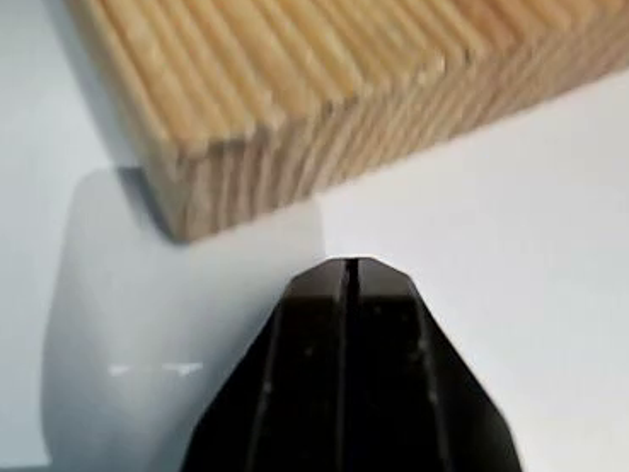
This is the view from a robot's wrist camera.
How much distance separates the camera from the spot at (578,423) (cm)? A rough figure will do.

9 cm

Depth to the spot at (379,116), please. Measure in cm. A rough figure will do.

10 cm

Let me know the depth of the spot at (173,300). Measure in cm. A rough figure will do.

10 cm

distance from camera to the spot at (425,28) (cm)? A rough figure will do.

10 cm

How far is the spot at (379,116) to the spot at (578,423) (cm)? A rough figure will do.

7 cm

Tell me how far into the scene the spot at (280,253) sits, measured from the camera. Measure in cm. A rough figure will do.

10 cm

